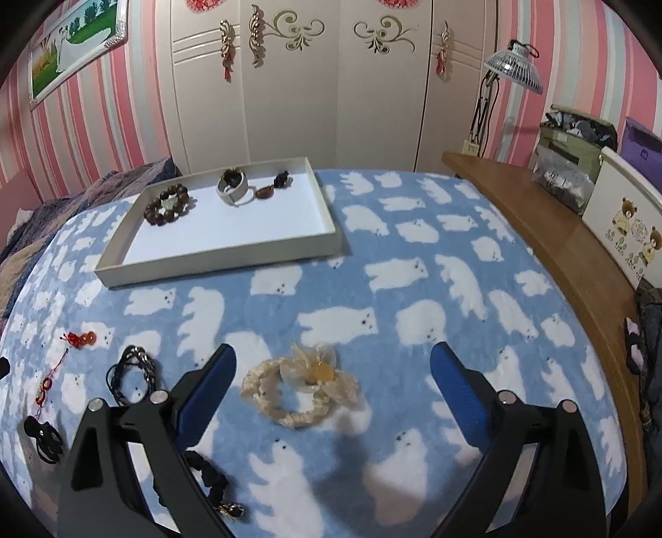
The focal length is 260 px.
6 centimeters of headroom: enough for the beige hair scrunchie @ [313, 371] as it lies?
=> yes
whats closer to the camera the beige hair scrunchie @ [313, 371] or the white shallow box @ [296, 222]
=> the beige hair scrunchie
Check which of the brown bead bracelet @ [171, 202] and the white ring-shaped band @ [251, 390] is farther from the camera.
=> the brown bead bracelet
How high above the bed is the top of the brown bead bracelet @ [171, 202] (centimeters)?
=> about 3.0 centimeters
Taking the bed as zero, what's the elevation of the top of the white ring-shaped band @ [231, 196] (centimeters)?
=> about 2.9 centimeters
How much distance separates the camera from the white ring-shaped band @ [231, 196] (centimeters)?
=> about 36.1 centimeters
